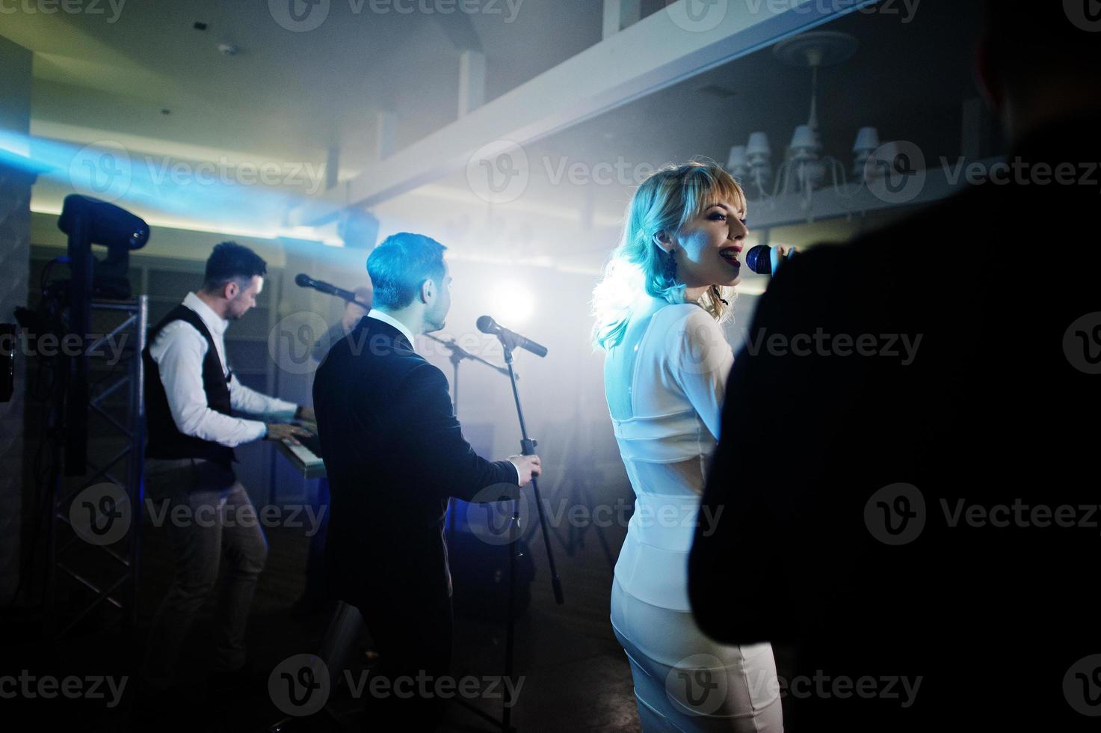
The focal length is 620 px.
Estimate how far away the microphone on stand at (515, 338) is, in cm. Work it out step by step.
Opposite edges: (476, 319), (544, 357)
True size ≈ 32.3 cm
Size in pixels = √((544 − 476)² + (357 − 319)²) = 78 px
Depth = focal length × true size / size in pixels = 620 × 32.3 / 78 = 256.7 cm
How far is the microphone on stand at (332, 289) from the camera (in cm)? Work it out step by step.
Opposite edges: (294, 278), (369, 303)
True size ≈ 41.5 cm
Size in pixels = √((369 − 294)² + (303 − 278)²) = 79 px
Depth = focal length × true size / size in pixels = 620 × 41.5 / 79 = 325.7 cm
